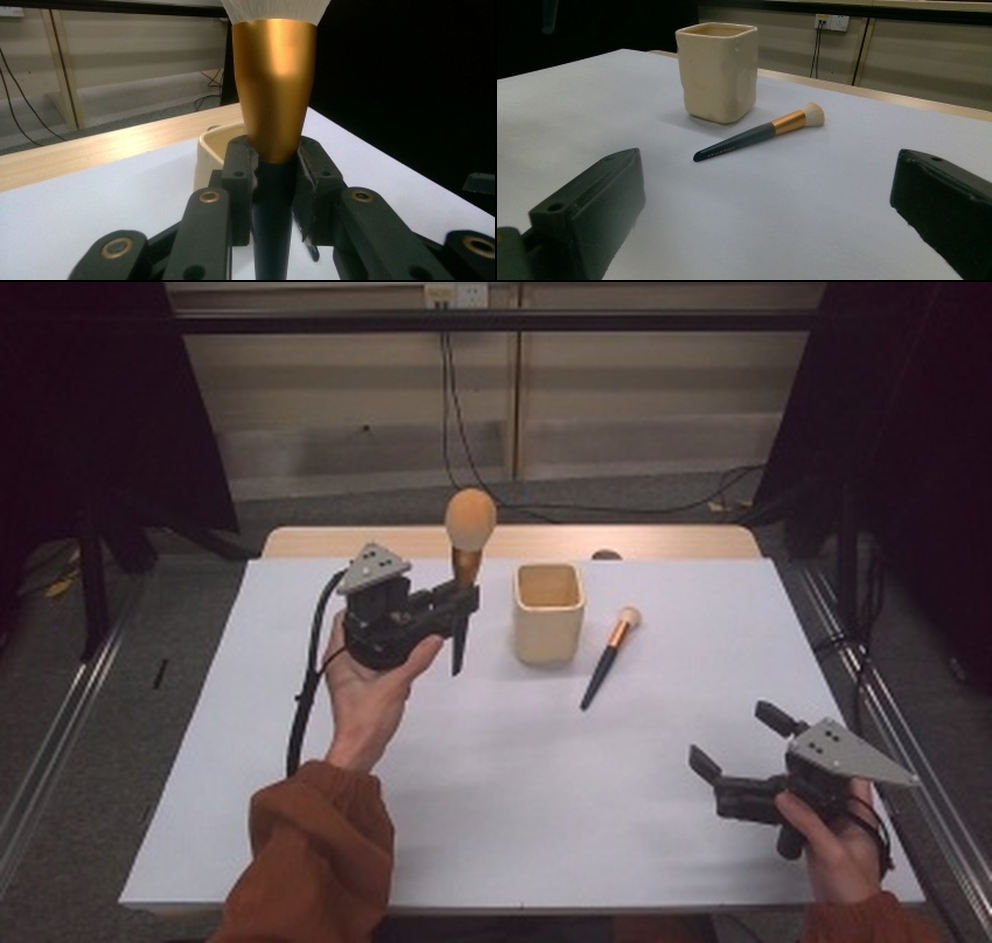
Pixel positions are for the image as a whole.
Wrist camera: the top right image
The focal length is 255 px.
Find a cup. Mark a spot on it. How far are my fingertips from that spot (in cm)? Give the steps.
Where the fingertips would meet: pixel (764, 154), depth ~ 11.2 cm
Cup: pixel (719, 72), depth ~ 28.3 cm
Ahead = object depth - fingertip depth = 28.3 - 11.2 = 17.1 cm
Right of the fingertips ~ -3.6 cm
Down from the fingertips ~ -8.1 cm
Straight-line distance = sqrt(ahead**2 + right**2 + down**2) = sqrt(17.1**2 + (-3.6)**2 + (-8.1)**2) = 19.3 cm
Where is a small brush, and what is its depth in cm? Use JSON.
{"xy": [760, 136], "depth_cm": 28.9}
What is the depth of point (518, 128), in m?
0.325
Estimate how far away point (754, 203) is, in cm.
21.7
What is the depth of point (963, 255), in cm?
6.1
